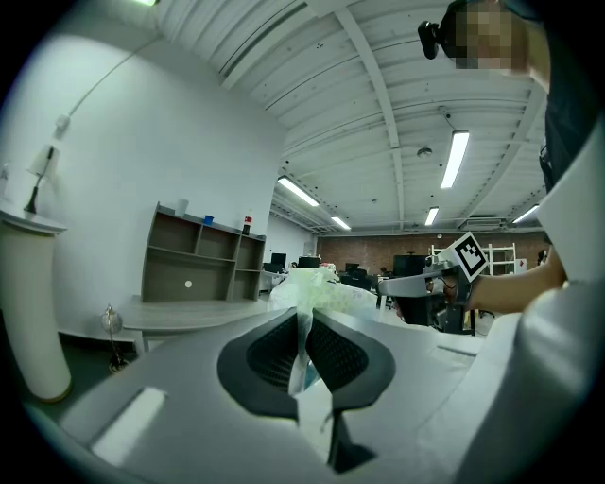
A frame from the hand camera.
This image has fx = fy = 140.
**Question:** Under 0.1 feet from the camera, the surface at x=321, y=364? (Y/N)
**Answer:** N

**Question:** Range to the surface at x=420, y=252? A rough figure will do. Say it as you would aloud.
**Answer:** fourteen feet

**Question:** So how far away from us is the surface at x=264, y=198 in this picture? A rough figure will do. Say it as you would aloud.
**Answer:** five feet

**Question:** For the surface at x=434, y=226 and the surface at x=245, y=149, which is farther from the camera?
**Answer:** the surface at x=434, y=226

